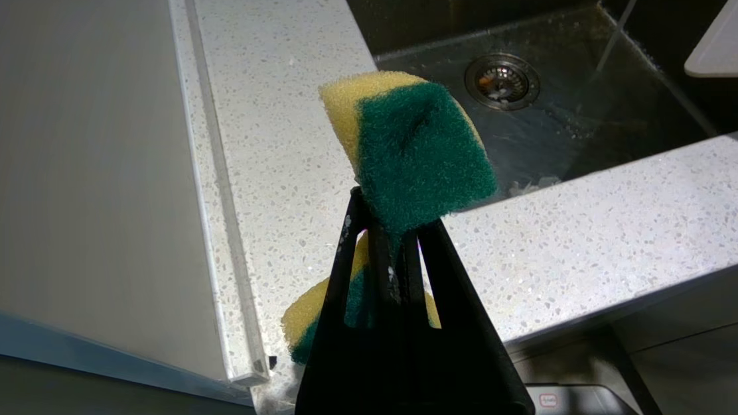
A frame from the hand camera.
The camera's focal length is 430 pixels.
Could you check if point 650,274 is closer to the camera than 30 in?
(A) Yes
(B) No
(A) Yes
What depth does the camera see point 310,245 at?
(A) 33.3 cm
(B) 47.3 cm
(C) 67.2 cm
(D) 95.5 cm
(A) 33.3 cm
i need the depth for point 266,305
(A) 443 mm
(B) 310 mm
(B) 310 mm
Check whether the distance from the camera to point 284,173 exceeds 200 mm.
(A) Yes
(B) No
(A) Yes
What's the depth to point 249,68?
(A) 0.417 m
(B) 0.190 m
(A) 0.417 m
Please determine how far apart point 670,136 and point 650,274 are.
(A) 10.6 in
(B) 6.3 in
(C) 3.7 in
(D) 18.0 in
(D) 18.0 in
